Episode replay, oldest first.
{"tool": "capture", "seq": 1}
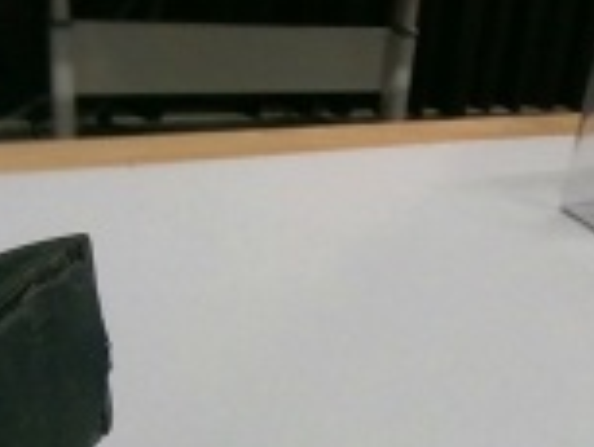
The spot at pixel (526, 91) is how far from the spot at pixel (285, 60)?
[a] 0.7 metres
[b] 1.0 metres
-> [b] 1.0 metres
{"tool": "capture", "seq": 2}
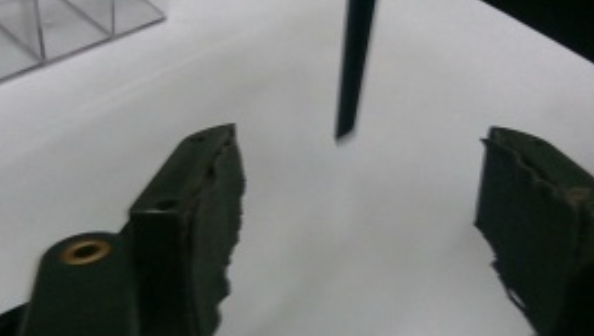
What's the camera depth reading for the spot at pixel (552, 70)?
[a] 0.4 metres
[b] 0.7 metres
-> [a] 0.4 metres
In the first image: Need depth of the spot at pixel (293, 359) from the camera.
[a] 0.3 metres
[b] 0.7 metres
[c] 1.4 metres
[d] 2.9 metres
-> [a] 0.3 metres
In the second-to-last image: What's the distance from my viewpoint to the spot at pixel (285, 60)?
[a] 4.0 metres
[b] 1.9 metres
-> [b] 1.9 metres
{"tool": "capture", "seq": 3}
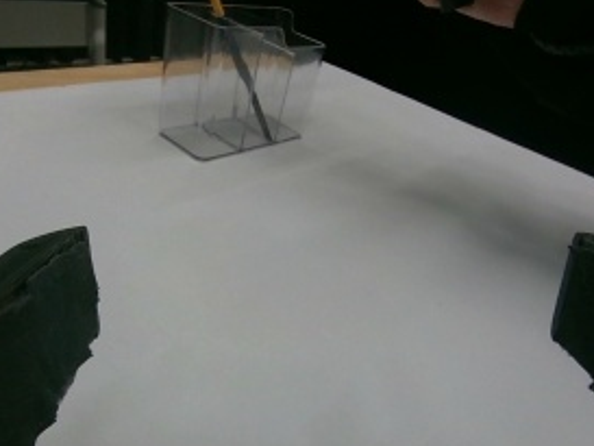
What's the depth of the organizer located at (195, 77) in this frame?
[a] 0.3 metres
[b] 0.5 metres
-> [a] 0.3 metres
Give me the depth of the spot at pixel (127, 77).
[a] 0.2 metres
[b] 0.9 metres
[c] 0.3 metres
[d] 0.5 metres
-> [d] 0.5 metres
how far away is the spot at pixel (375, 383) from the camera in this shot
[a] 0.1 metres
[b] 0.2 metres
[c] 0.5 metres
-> [b] 0.2 metres
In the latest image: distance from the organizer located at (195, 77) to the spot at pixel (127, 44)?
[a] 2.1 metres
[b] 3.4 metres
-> [a] 2.1 metres
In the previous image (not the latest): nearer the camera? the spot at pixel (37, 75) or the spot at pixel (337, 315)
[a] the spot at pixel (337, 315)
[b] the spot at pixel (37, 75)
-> [a] the spot at pixel (337, 315)
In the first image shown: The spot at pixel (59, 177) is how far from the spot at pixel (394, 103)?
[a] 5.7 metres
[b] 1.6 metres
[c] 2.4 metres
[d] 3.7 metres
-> [b] 1.6 metres
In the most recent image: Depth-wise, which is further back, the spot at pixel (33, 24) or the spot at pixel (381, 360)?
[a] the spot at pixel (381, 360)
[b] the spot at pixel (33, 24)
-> [b] the spot at pixel (33, 24)
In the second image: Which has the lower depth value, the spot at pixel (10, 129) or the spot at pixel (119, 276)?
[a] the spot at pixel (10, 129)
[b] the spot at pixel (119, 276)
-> [b] the spot at pixel (119, 276)
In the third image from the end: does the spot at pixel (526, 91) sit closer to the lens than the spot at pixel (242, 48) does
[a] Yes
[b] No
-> [b] No
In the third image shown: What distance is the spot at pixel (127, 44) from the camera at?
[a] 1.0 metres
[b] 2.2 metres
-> [b] 2.2 metres
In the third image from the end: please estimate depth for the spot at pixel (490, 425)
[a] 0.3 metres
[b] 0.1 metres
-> [a] 0.3 metres
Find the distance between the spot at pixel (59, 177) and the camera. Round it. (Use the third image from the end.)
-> 0.5 metres
